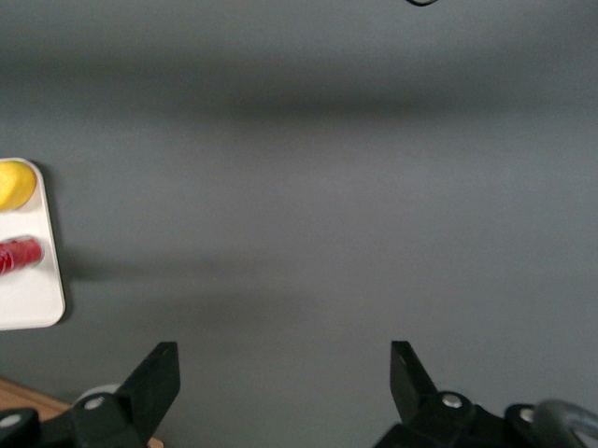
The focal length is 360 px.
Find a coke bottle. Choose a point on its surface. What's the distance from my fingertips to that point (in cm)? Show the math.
Where the fingertips would meet: pixel (280, 348), depth ≈ 15.5 cm
Coke bottle: pixel (18, 255), depth ≈ 51.4 cm
Ahead = object depth - fingertip depth = 51.4 - 15.5 = 35.9 cm
Right of the fingertips ≈ -40.2 cm
Down from the fingertips ≈ -0.9 cm
Distance = √(ahead² + right² + down²) = √(35.9² + (-40.2)² + (-0.9)²) = 53.9 cm
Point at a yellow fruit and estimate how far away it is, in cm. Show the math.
Pixel: (16, 182)
Edges: (18, 161), (18, 207)
Size in the image = 207 - 161 = 46 px
Actual size ≈ 6.9 cm
Depth = focal length · actual size / size in the image = 360 · 6.9 / 46 = 54.0 cm
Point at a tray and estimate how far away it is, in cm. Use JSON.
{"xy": [32, 304], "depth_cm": 57.9}
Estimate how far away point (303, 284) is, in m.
0.578
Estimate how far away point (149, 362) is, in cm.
12.3
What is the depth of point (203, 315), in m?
0.584
